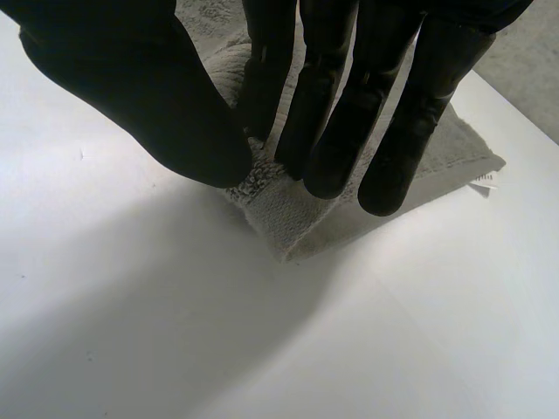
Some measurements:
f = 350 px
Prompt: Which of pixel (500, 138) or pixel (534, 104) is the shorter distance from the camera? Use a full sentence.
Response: In the depth comparison of pixel (500, 138) and pixel (534, 104), the closer one is pixel (500, 138).

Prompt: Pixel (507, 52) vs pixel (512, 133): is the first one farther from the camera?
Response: Yep.

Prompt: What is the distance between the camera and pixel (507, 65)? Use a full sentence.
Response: Seen from the camera, pixel (507, 65) lies at a depth of 55.4 centimeters.

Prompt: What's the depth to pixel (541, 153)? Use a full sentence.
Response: Seen from the camera, pixel (541, 153) lies at a depth of 47.8 centimeters.

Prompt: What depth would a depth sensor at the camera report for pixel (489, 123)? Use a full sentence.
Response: In this image, the depth of pixel (489, 123) is roughly 46.4 centimeters.

